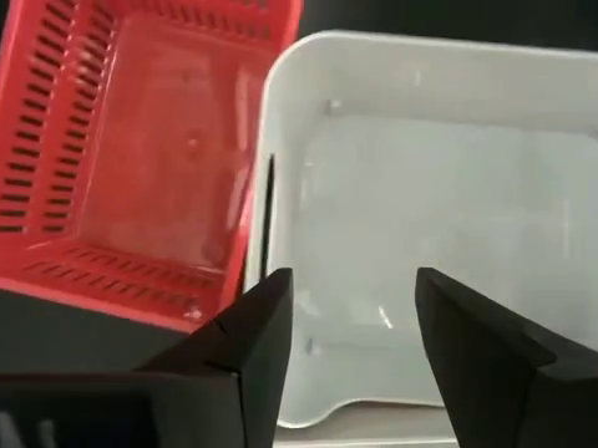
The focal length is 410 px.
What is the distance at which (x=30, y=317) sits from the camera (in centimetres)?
24.6

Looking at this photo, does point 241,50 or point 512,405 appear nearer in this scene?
point 512,405

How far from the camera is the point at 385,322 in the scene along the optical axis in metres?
0.233

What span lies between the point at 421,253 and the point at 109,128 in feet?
0.628

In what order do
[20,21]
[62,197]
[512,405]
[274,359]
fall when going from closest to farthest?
1. [512,405]
2. [274,359]
3. [20,21]
4. [62,197]

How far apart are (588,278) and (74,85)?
0.305 m

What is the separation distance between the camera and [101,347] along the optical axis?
244 mm

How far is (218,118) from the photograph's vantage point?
23.2 centimetres

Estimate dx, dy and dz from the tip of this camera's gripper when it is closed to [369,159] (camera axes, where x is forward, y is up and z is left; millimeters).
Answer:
(120, 54, -22)

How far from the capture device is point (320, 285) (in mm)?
234

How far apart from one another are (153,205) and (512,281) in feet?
0.690

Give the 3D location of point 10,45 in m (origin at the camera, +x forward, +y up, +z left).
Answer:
(0.182, 0.077, 0.123)

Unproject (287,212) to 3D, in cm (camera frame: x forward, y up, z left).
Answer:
(22.3, 0.7, 0.6)

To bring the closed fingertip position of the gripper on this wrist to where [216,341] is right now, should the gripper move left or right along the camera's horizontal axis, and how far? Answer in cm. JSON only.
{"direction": "left", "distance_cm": 3.2}

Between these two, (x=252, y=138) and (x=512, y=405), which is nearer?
(x=512, y=405)

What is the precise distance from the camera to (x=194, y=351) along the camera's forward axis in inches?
2.57

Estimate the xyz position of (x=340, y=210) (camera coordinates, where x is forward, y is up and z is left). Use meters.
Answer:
(0.231, 0.007, -0.024)

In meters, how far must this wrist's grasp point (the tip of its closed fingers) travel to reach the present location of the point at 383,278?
0.128

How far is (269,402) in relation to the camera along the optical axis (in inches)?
3.15

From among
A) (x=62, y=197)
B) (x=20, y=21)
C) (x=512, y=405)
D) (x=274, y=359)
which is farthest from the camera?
(x=62, y=197)

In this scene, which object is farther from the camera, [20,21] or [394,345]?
[394,345]

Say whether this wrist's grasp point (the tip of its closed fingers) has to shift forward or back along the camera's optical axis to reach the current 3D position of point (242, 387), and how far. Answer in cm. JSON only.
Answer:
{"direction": "back", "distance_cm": 4.7}

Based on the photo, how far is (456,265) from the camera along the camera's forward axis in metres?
0.228

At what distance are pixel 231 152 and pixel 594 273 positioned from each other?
0.221 metres

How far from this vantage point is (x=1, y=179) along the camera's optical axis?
190 mm

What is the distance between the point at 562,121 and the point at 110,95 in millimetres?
247
